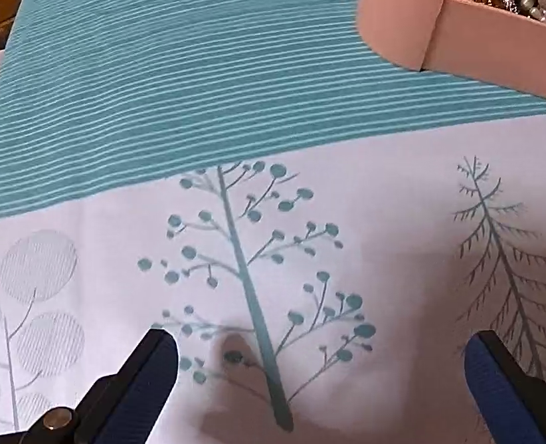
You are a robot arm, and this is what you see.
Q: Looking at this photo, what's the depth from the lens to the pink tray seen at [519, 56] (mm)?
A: The depth is 155 mm.
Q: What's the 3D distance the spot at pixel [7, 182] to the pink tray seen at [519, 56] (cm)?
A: Estimated: 25.8 cm.
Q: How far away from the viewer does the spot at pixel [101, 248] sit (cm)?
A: Around 16.1 cm.
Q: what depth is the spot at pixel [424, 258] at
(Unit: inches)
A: That's 5.9 in.
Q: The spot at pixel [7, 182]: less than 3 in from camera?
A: no
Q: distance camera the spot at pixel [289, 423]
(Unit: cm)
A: Close to 13.2 cm.
